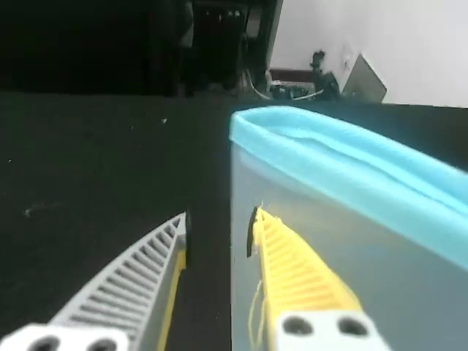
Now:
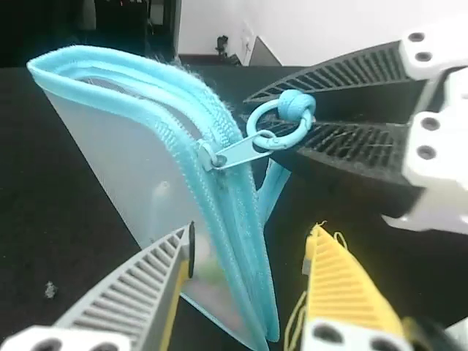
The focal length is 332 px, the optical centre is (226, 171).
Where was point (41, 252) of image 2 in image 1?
hidden
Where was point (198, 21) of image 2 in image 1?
[295, 36]
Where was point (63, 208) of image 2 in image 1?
hidden
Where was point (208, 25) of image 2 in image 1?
[305, 40]
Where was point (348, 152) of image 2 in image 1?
out of view
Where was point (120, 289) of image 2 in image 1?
on the gripper
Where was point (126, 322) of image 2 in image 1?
on the gripper
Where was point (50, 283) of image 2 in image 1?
out of view
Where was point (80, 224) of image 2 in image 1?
hidden
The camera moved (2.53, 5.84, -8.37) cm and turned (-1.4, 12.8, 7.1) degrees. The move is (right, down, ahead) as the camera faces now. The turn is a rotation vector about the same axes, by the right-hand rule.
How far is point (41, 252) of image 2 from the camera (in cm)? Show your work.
In image 1: hidden, so can't triangulate
Depth by eye ~ 31.8 cm
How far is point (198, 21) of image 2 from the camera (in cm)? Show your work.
In image 1: (295, 36)
Lens distortion: small
With the camera's turn undone = (295, 36) rotated by (1.4, -12.8, -7.1) degrees = (203, 26)
Shift in x = 203 - 198 = 5 px, too small to triangulate
Depth by eye ~ 161.5 cm
